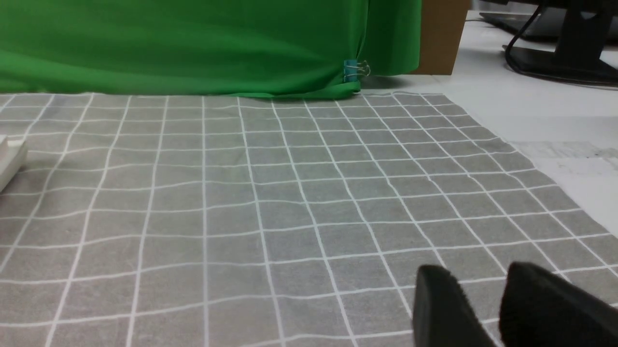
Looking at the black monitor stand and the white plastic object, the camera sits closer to the white plastic object.
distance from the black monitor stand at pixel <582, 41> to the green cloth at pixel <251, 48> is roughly 21.7 inches
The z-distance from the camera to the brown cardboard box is 26.6 inches.
